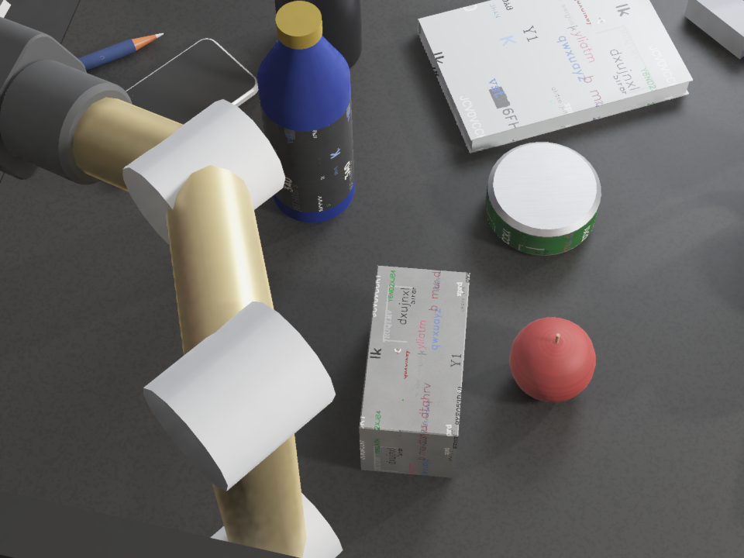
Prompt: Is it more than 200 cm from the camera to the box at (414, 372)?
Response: no

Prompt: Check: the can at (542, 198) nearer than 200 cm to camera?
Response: yes

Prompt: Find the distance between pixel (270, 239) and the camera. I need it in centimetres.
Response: 103.9

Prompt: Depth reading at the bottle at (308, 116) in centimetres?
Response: 92.8

